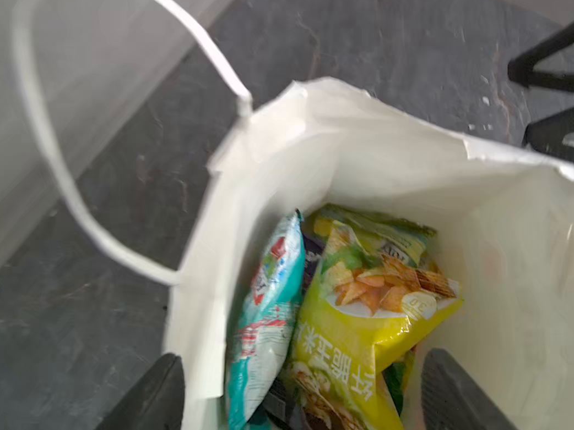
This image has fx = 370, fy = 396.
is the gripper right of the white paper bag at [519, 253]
no
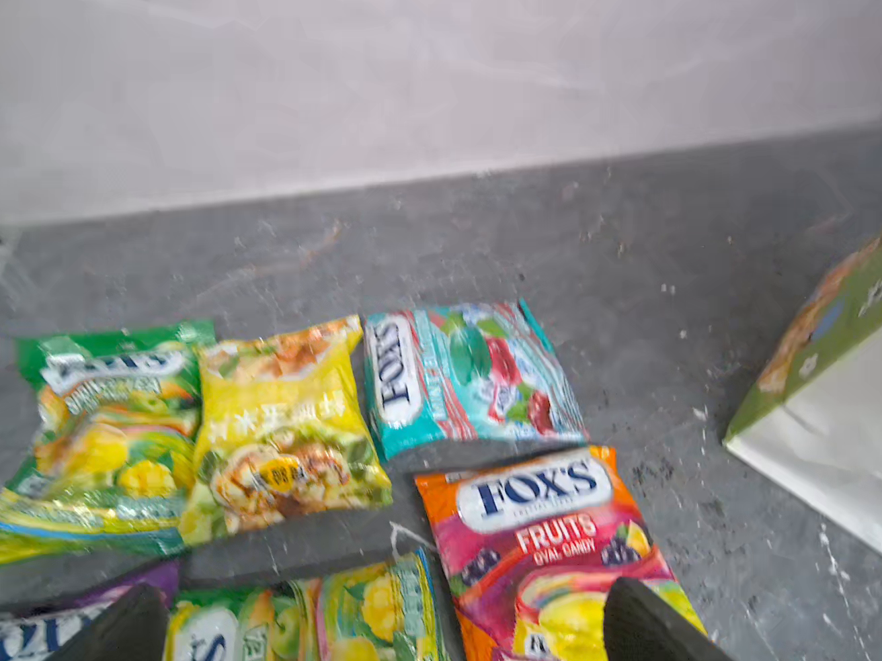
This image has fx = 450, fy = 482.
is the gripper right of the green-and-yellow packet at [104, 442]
yes
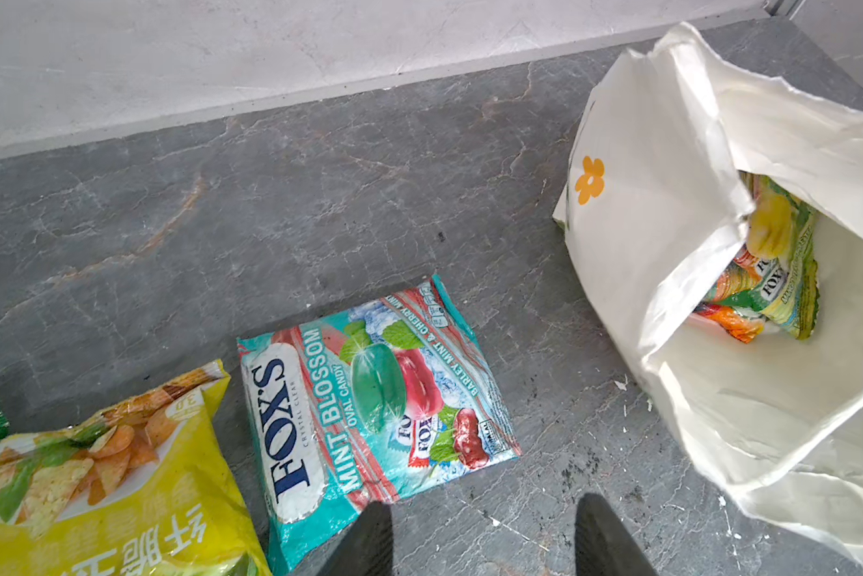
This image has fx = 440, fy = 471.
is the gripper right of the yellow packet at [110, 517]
yes
